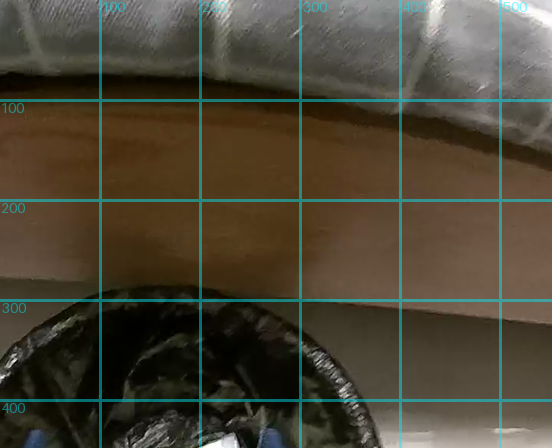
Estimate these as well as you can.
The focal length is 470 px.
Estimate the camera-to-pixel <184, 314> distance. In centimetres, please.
29.6 centimeters

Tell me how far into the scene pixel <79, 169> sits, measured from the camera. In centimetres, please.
18.5 centimeters

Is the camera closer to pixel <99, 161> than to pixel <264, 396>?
Yes

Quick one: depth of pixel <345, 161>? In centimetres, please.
18.3 centimeters

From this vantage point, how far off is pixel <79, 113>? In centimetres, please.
15.7 centimeters

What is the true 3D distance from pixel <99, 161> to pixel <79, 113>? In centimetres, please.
2.8 centimeters

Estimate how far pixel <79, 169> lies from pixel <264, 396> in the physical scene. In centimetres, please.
23.1 centimeters

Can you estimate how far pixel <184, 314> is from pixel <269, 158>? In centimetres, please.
15.2 centimeters

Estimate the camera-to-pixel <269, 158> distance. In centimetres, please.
18.2 centimeters

